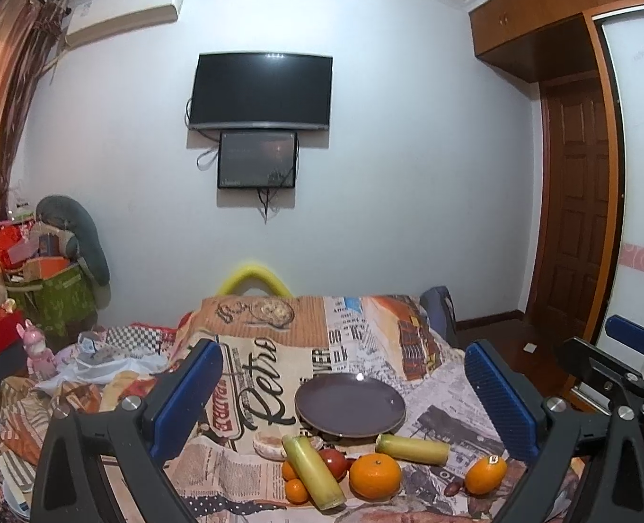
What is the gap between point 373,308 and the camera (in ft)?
2.712

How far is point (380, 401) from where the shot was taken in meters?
0.486

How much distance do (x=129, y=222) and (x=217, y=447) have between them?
1.411m

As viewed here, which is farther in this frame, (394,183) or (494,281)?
(494,281)

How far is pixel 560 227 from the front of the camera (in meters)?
1.598

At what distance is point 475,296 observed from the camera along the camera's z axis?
1915mm

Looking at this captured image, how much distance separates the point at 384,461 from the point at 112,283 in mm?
1685

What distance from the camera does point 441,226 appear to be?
1714 millimetres

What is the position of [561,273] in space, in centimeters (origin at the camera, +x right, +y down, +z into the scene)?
(175.1, 9.6, 161.1)

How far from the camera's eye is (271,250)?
1.535m

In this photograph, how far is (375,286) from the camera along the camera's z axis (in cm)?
170.8

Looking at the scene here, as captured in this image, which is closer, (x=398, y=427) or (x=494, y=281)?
(x=398, y=427)

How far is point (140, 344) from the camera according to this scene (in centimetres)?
83.8

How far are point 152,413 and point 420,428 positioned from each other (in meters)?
0.470

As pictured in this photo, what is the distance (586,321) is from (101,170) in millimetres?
3194

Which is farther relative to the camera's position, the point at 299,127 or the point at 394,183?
the point at 394,183

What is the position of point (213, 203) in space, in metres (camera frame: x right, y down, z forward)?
(-0.564, -0.299, 1.418)

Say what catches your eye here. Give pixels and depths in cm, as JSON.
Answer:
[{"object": "large orange mandarin", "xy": [374, 476], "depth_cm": 27.8}, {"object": "empty round purple plate", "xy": [349, 405], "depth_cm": 47.9}, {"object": "newspaper-print tablecloth", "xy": [259, 469], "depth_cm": 33.0}, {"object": "red tomato", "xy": [335, 463], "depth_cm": 31.7}]
